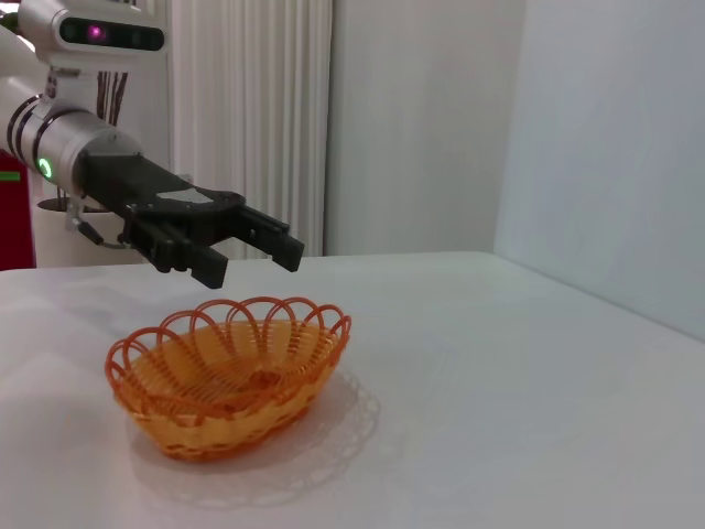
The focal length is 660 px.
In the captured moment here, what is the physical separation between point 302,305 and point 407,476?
0.28 meters

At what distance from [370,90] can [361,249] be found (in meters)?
0.40

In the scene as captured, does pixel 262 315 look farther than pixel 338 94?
No

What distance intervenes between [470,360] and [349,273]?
0.834 ft

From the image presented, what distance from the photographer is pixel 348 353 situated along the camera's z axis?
534 mm

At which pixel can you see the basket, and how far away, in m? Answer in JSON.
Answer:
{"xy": [226, 375], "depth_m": 0.439}

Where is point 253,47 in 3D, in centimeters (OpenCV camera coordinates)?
(-26.6, -54.7, 168.6)

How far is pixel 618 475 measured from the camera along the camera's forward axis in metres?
0.39

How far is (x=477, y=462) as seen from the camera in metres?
0.39

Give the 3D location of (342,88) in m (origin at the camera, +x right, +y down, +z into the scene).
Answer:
(-0.048, -0.474, 1.790)

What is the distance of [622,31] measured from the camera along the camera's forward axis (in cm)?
70.9

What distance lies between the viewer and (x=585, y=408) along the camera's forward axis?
471 mm

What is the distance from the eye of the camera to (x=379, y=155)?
158.4 centimetres

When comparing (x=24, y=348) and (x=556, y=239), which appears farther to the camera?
(x=556, y=239)

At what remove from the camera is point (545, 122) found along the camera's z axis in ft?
2.72

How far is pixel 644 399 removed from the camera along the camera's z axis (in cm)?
49.4

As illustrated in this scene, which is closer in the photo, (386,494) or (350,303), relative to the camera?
(386,494)

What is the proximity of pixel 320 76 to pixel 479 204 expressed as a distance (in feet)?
2.59
